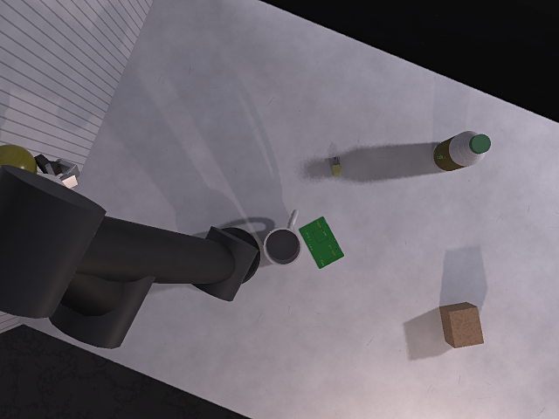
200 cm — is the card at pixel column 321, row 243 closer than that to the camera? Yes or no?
Yes.
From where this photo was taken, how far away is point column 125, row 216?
~105.5 cm.
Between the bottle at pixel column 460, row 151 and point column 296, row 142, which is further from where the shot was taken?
Point column 296, row 142.
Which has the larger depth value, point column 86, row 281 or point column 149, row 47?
Point column 149, row 47.
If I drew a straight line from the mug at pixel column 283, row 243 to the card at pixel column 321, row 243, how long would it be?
~7.3 cm.
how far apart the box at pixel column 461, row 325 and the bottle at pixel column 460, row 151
~31.3 cm.
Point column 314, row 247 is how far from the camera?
~105.3 cm.
